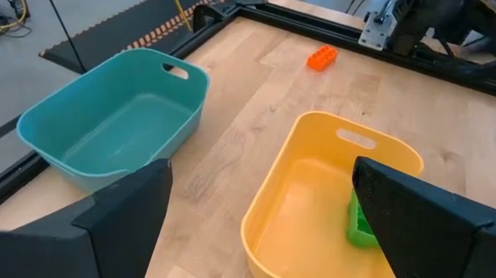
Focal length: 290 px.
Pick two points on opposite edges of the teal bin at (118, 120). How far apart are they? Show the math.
Actual size ≈ 20.9 cm
Opposite edges: (49, 163), (200, 70)
Size in the image = sqrt((200 - 49)^2 + (163 - 70)^2) = 177 px
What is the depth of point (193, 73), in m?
0.397
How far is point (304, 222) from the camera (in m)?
0.327
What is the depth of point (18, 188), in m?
0.327
